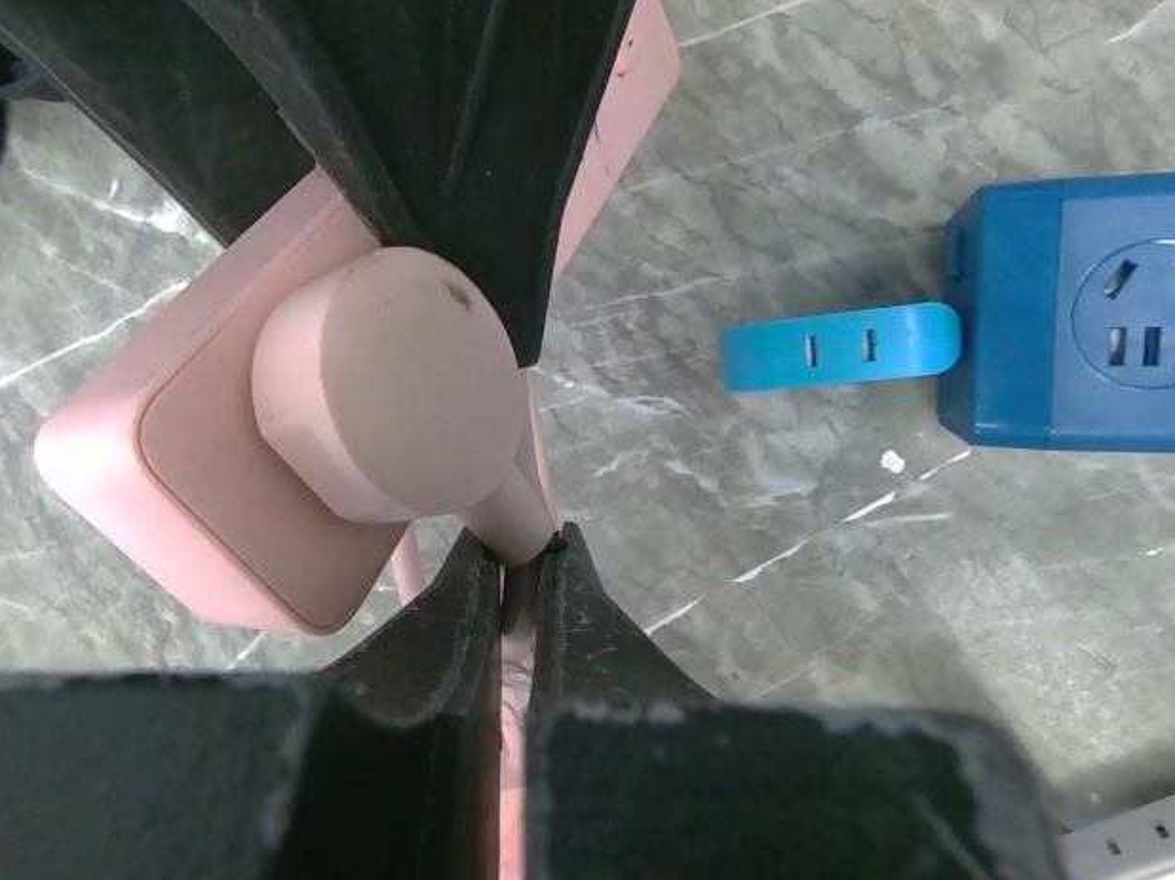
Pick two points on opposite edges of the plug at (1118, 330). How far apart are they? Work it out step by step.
True span ≈ 5.7 cm
Opposite edges: (1115, 448), (1122, 177)
Span in pixels = √((1122 - 1115)² + (448 - 177)²) = 271 px
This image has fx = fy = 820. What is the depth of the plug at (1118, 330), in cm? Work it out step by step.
Depth = focal length × true span / span in pixels = 820 × 5.7 / 271 = 17.2 cm
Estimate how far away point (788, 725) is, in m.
0.034
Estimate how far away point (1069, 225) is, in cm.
17.4
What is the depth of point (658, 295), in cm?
26.4
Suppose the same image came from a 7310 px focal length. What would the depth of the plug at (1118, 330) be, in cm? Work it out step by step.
Depth = focal length × true span / span in pixels = 7310 × 5.7 / 271 = 153.8 cm
